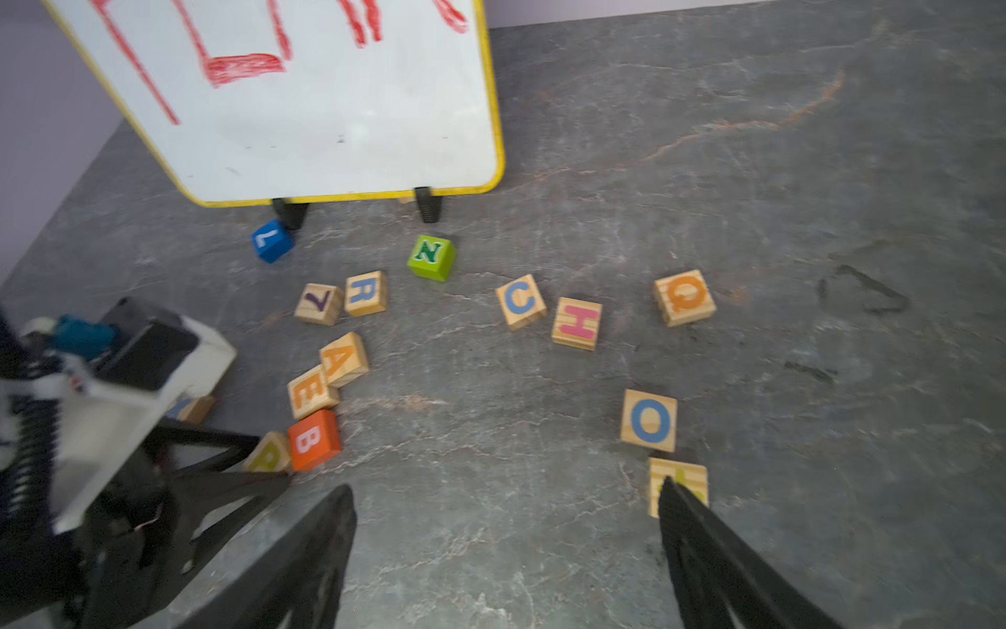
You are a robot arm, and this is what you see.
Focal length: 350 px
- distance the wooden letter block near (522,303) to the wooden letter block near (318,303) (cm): 17.4
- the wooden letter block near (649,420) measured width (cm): 3.1
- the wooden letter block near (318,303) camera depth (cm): 29.7
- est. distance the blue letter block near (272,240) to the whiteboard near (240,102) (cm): 10.8
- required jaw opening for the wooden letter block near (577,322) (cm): 3.1
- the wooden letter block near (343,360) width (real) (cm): 3.4
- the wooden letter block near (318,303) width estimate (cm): 3.6
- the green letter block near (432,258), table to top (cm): 2.0
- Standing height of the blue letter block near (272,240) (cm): 1.6
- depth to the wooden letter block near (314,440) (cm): 25.2
